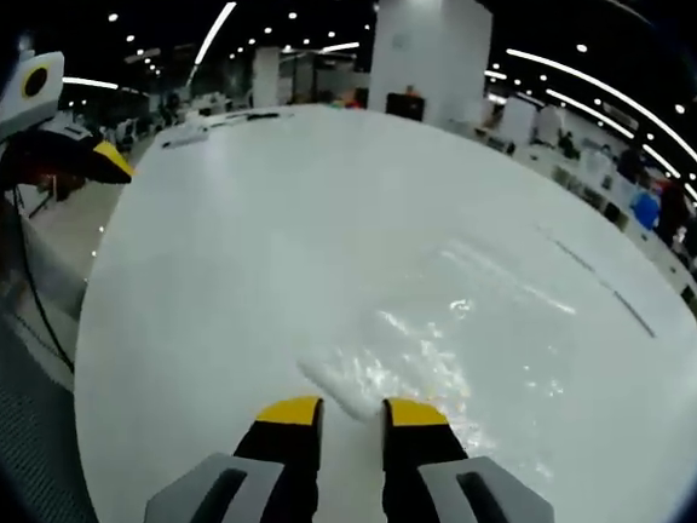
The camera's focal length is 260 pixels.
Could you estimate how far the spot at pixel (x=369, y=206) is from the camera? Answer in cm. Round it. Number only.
29
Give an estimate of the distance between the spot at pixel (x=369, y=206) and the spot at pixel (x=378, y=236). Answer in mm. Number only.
63
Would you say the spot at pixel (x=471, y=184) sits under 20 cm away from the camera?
No.
